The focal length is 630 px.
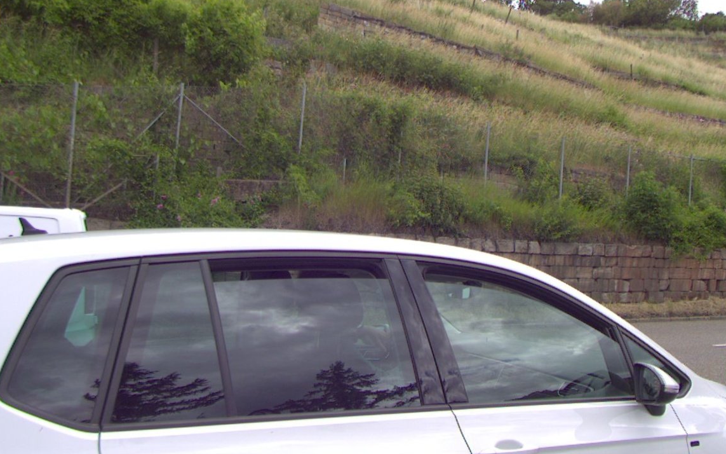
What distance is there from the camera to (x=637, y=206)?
16.9 meters

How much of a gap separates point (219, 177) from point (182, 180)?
0.73m

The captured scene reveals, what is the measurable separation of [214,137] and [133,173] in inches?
117

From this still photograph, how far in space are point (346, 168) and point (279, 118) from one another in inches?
70.0

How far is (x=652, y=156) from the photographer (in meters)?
20.8

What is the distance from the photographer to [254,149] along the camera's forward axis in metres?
12.9

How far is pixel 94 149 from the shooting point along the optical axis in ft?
36.8

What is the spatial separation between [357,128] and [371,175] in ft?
7.69

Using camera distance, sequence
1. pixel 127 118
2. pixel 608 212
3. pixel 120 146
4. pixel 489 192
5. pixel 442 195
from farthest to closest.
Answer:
pixel 608 212 > pixel 489 192 > pixel 442 195 > pixel 127 118 > pixel 120 146

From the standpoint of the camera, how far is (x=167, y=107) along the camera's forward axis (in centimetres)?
1222

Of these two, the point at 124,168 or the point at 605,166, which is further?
the point at 605,166

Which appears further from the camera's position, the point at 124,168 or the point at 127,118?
the point at 127,118

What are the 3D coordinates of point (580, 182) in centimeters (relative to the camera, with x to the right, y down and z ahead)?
(583, -113, 1712)

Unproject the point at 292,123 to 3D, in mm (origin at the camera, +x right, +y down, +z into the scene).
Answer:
(-1526, -2115, 13461)

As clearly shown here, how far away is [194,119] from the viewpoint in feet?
44.6

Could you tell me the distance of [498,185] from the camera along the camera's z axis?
15676 mm

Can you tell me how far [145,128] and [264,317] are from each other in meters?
9.73

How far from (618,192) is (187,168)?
37.3 ft

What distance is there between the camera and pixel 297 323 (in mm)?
3218

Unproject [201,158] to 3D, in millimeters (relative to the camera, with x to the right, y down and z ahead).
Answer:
(-3318, -1329, 12741)

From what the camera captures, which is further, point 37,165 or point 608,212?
point 608,212

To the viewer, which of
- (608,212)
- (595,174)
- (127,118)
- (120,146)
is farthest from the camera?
(595,174)

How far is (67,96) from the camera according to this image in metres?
11.0
